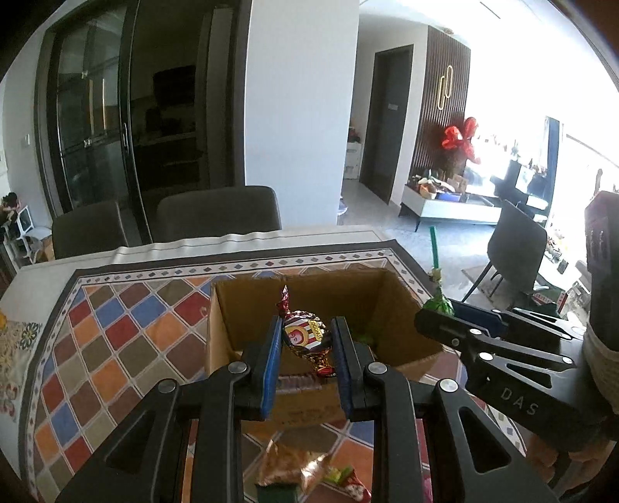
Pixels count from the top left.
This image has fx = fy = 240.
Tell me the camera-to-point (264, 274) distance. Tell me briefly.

Approximately 517 mm.

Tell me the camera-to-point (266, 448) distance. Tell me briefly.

Approximately 238 mm.

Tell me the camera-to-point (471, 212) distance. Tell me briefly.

Approximately 2310 mm.

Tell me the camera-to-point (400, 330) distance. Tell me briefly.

Approximately 291 mm.

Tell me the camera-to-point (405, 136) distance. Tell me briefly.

Approximately 2228 mm.

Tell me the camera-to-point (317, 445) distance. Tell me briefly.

Approximately 246 mm.

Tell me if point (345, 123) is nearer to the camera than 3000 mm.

Yes

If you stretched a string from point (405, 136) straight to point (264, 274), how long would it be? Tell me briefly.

It comes to 2541 mm.

